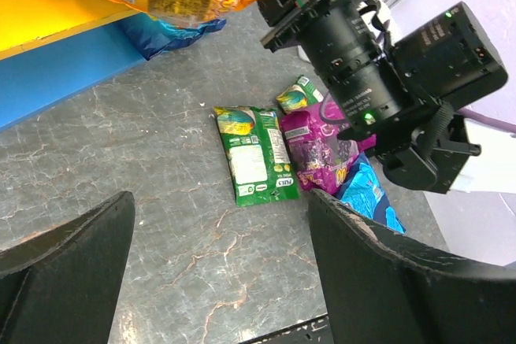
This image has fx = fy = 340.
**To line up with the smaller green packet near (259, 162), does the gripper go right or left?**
right

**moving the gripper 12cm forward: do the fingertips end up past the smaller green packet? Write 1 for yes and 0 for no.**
0

